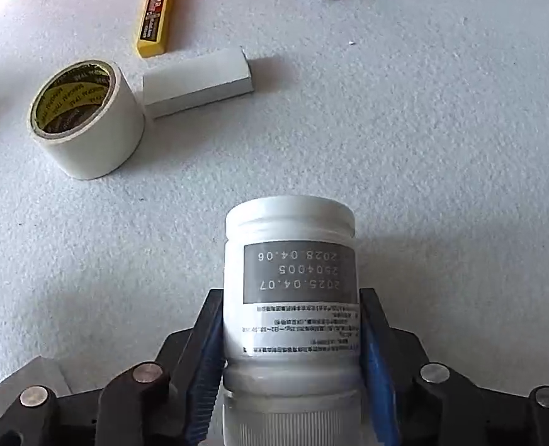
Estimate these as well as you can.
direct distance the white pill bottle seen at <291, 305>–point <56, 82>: 14cm.
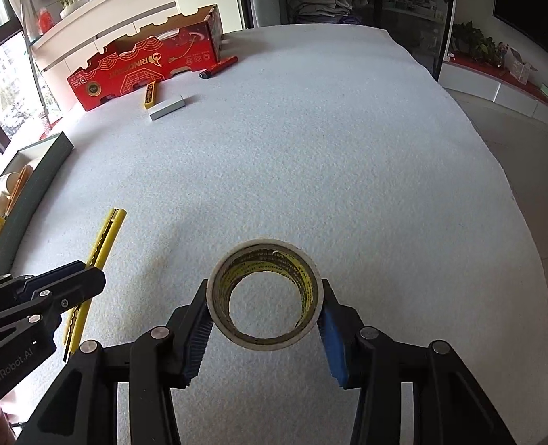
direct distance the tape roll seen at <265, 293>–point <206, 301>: 6cm.
